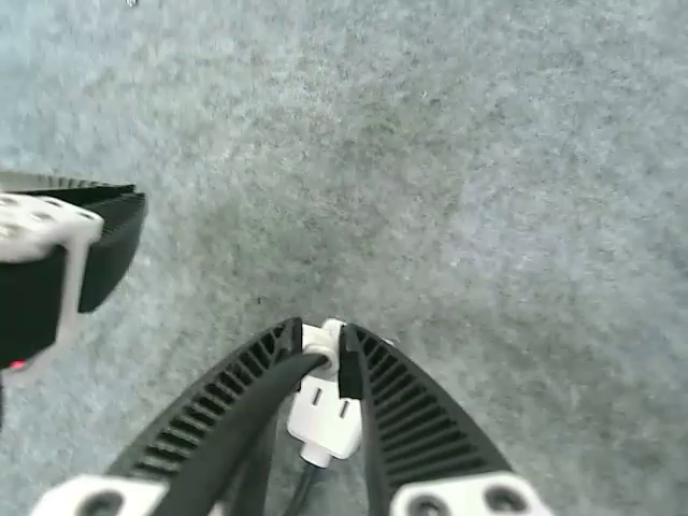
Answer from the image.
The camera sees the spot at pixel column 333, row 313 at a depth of 8.9 inches.
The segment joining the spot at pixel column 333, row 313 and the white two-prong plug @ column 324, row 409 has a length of 1.8 inches.
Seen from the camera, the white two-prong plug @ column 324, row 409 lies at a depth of 7.7 inches.
